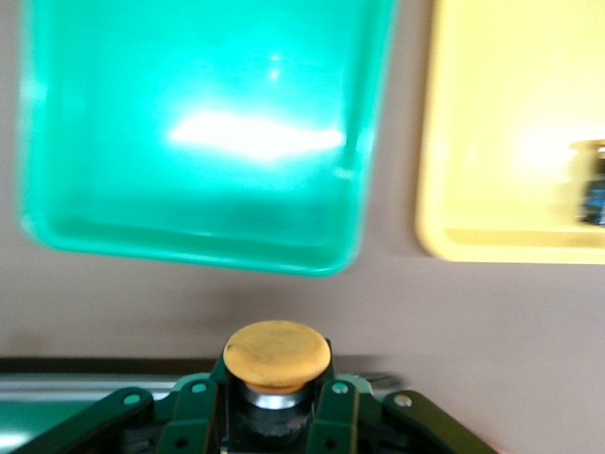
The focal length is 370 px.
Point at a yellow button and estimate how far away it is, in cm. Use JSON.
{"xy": [276, 355], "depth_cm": 12.4}
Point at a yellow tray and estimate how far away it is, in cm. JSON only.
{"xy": [515, 123], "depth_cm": 32.5}
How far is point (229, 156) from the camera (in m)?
0.301
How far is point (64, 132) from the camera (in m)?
0.278
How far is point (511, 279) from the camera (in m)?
0.349
